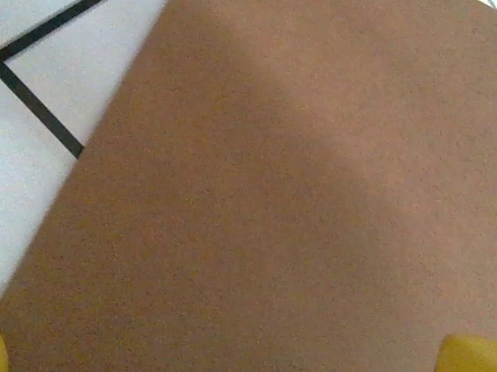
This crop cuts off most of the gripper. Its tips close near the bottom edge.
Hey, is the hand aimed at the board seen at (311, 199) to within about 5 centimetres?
yes
